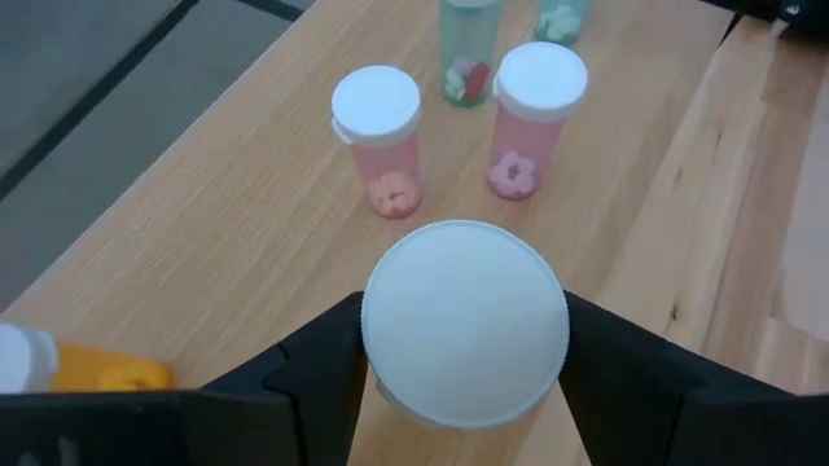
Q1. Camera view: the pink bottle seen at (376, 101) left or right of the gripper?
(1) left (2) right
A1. 1

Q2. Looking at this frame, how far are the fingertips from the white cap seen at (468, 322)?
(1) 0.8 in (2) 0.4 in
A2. 1

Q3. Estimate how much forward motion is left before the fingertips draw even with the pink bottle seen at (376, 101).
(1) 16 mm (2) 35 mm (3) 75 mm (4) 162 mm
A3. 2

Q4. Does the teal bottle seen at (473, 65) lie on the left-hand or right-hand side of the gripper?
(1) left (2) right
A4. 2

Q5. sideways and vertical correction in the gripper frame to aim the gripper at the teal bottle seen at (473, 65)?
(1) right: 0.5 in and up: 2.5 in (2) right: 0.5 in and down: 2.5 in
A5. 1

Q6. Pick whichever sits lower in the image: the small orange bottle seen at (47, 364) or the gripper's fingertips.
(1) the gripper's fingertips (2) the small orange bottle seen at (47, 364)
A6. 2

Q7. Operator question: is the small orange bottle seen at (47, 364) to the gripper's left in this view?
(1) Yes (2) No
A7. 1

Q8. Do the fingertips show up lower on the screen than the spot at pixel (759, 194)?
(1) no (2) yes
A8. 2

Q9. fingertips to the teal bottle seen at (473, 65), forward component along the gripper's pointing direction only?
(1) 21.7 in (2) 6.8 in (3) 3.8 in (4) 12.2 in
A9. 3

